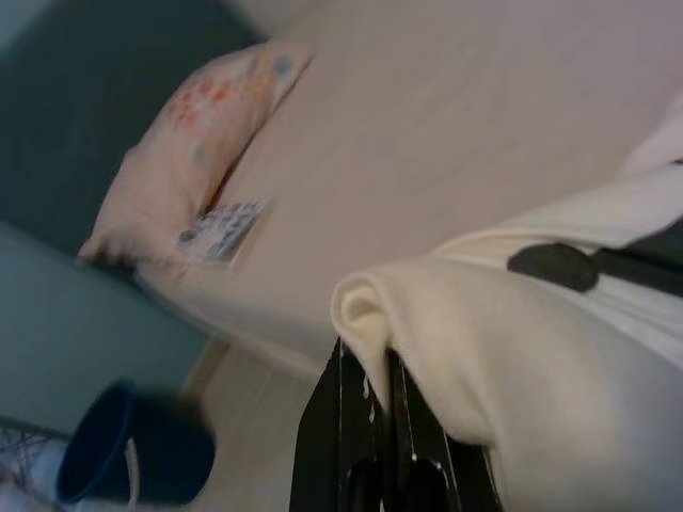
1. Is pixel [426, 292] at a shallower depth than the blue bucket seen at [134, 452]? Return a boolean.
True
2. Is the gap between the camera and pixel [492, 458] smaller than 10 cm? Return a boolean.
True
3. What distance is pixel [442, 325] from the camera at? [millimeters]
73 mm.
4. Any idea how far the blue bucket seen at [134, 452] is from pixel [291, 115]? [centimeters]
93.3 cm.
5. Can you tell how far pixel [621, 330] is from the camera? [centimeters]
7.4 cm.
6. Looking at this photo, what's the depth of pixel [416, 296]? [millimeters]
76 mm.
